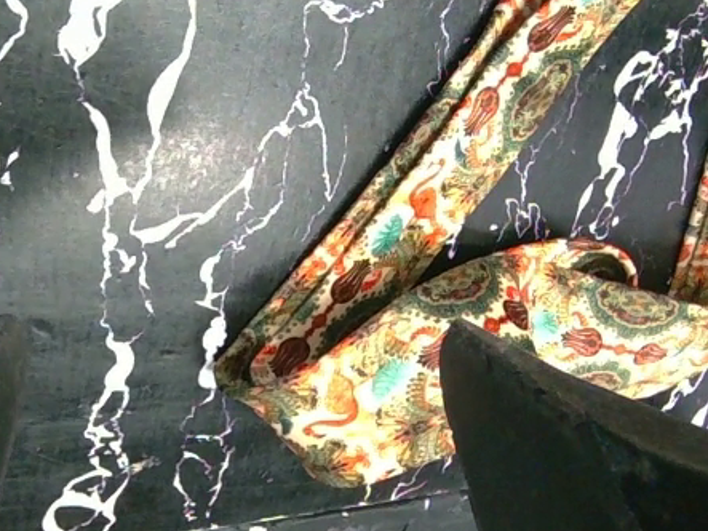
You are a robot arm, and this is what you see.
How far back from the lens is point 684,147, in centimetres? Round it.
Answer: 33 cm.
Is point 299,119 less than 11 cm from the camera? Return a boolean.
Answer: False
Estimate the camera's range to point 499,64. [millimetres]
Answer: 236 mm.
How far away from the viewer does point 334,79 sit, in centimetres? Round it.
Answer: 22 cm.
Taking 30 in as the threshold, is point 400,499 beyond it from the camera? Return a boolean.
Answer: False
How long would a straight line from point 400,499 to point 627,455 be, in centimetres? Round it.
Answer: 26 cm.
